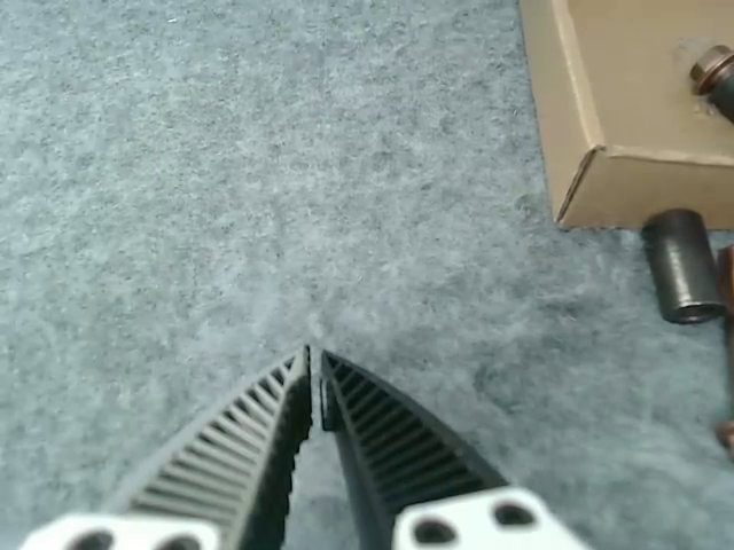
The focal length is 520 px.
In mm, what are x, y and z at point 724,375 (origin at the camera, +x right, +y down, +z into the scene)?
(110, 30, 160)

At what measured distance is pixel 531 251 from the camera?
0.598 feet

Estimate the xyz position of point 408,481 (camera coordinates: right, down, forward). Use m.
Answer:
(0.007, 0.034, 0.086)

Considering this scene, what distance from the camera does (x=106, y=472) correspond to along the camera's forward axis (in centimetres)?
16.1

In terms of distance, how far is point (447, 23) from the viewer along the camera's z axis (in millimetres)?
234

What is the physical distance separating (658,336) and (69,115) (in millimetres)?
244

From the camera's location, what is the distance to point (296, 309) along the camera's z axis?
7.01 inches

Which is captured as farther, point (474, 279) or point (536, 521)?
point (474, 279)

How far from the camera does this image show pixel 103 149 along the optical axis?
0.695ft

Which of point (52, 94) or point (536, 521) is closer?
point (536, 521)

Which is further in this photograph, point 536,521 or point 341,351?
point 341,351

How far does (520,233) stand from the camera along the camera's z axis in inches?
7.29

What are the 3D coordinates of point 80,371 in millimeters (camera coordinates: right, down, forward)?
(-96, 31, 174)

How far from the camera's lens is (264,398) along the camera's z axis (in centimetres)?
10.5

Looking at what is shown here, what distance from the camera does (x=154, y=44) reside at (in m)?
0.23

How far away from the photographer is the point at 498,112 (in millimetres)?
210

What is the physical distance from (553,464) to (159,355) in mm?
130

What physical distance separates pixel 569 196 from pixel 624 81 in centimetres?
8.7

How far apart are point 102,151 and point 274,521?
0.18 meters

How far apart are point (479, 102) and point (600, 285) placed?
8.9 cm

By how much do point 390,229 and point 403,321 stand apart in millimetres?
35
